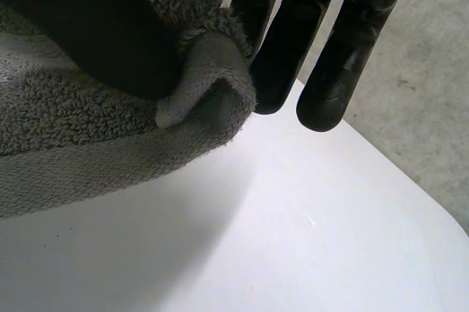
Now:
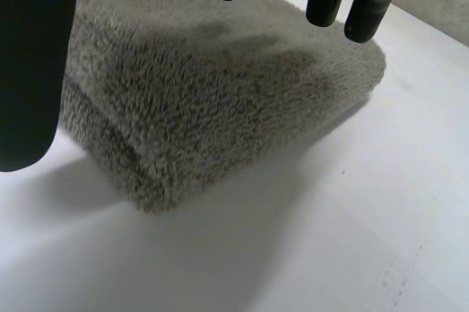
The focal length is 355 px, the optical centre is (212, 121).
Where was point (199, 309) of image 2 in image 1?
out of view
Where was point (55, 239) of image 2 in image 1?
out of view
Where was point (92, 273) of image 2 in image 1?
out of view
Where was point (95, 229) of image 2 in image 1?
out of view
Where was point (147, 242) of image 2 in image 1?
out of view
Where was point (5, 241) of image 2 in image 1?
out of view
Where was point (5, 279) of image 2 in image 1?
out of view
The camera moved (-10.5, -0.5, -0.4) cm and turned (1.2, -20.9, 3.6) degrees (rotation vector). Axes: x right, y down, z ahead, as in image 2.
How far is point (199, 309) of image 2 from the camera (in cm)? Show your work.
In image 1: out of view, so can't triangulate
Depth ~ 12.8 cm
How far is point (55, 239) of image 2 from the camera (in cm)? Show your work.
In image 1: out of view, so can't triangulate
Depth ~ 13.2 cm
